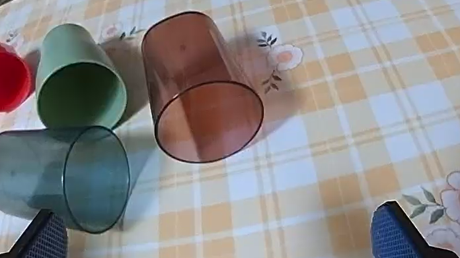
**Question:** To separate the teal cup near (80, 88) from the brown cup near (205, 106) by inserting the gripper between them, on which side of the teal cup near (80, 88) does it enter in the image, right or left?
[A] left [B] right
**Answer:** [B]

**Question:** If a divider is placed between the brown cup near (205, 106) and the teal cup near (80, 88), on which side of it in the image does the teal cup near (80, 88) end up, left or right?
[A] left [B] right
**Answer:** [A]

